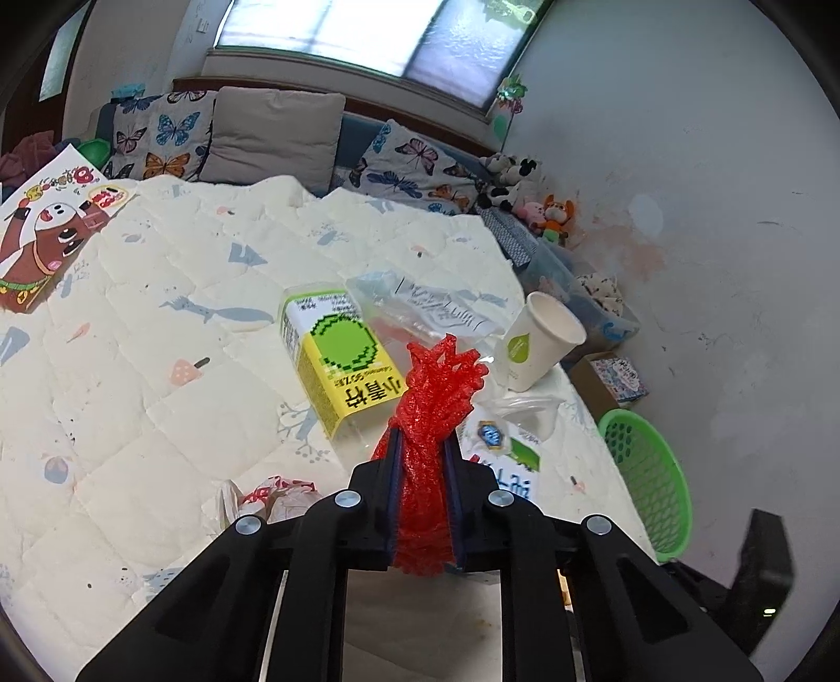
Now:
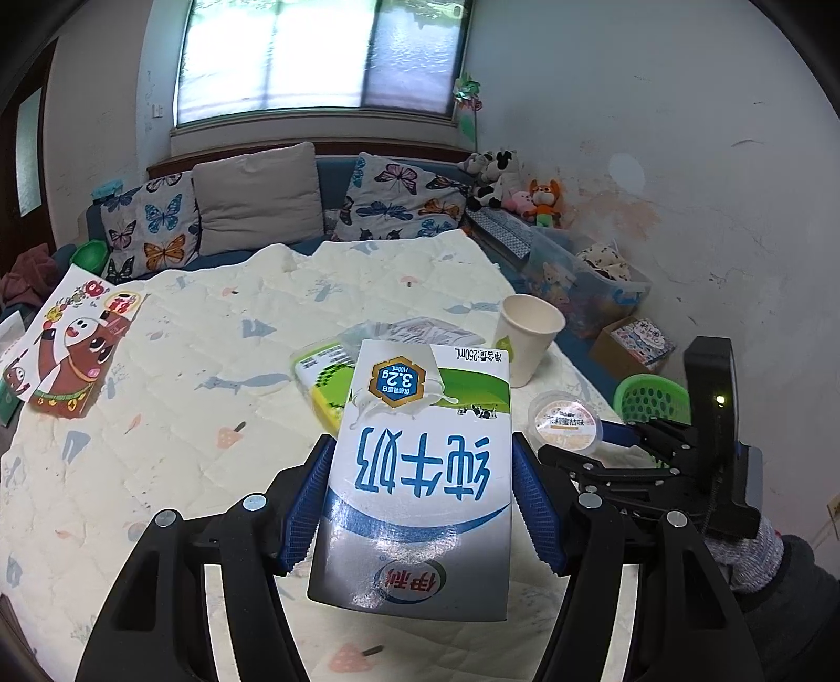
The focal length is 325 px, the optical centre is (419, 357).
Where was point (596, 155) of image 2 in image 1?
[621, 189]
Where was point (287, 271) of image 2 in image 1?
[293, 206]
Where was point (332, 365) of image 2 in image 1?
[333, 315]
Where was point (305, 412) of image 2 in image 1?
[283, 362]
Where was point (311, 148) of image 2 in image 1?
[342, 101]
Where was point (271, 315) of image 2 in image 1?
[265, 245]
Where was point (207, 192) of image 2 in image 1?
[225, 117]
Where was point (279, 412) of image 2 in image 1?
[252, 356]
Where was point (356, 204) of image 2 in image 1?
[369, 168]
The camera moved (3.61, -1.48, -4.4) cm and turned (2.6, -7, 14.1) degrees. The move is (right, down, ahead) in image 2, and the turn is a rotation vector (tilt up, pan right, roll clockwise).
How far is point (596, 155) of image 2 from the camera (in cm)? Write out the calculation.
Same point in image 1: (621, 189)
Lens distortion: too large to triangulate
Depth ≈ 100.4 cm
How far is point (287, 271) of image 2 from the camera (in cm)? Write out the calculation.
Same point in image 1: (293, 206)
Lens distortion: too large to triangulate
Depth ≈ 46.6 cm
